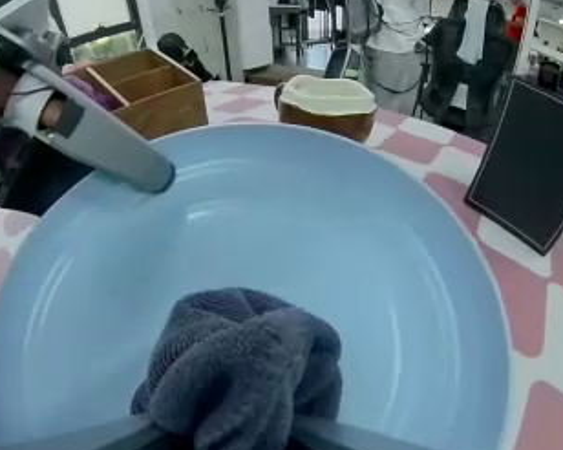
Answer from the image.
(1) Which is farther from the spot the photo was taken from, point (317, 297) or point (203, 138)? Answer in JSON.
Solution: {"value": "point (203, 138)"}
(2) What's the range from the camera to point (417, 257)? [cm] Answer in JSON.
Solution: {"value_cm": 14.3}
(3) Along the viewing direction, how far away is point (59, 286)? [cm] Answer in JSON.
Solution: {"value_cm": 12.4}
